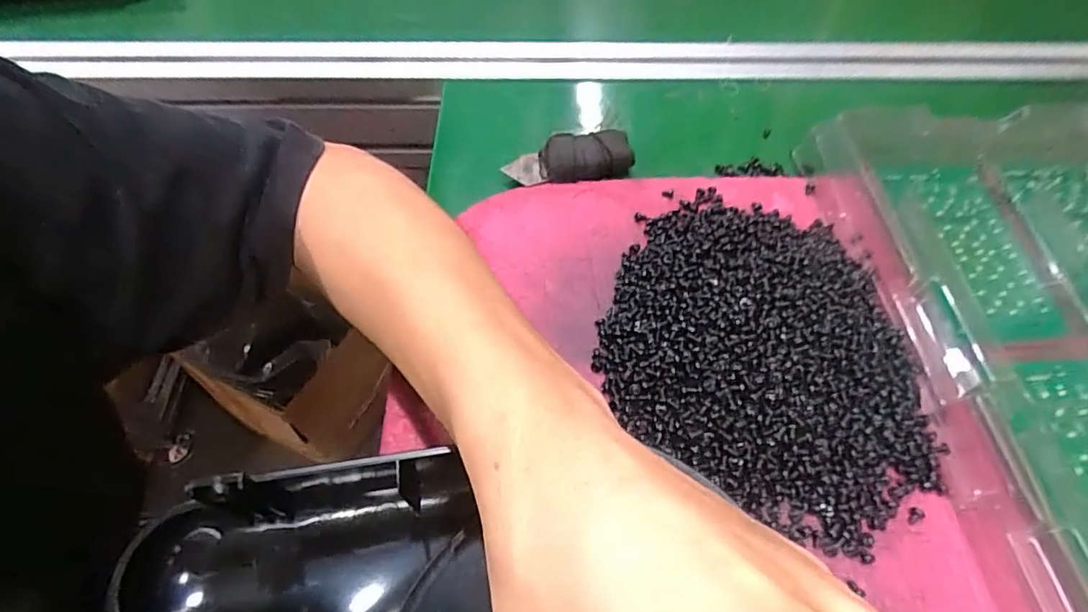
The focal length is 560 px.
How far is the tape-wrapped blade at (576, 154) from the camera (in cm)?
30.9
